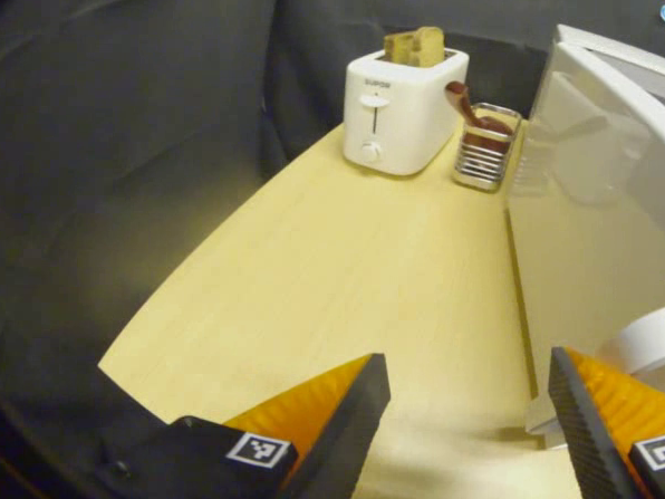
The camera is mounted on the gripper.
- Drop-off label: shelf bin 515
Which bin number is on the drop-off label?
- Bin 515
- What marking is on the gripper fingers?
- Black-and-white square tags
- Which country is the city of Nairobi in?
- Nairobi is in Kenya.
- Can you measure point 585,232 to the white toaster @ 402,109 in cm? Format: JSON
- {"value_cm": 32.8}
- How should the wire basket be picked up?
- Gently, keeping it upright
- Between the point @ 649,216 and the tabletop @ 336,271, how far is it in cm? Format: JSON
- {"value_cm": 32.2}
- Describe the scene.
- A pale wooden tabletop stands against dark fabric, with a small white appliance and a wire holder at the far end. A glossy white panel rises along the right side. Two gripper fingers with orange inner parts reach in from the bottom.
